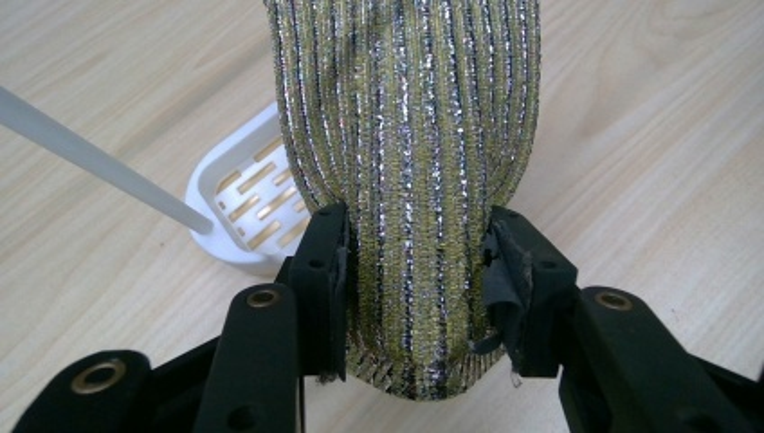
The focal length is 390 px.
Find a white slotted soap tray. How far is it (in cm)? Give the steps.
Location: (242, 193)
Edge pixels: (224, 139), (265, 272)
Apparent size = √((265 - 224)² + (272 - 139)²) = 139 px
Physical size ≈ 6.7 cm
Depth = focal length × physical size / apparent size = 390 × 6.7 / 139 = 18.8 cm
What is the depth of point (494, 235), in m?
0.090
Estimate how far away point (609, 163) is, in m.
0.186
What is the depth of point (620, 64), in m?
0.204
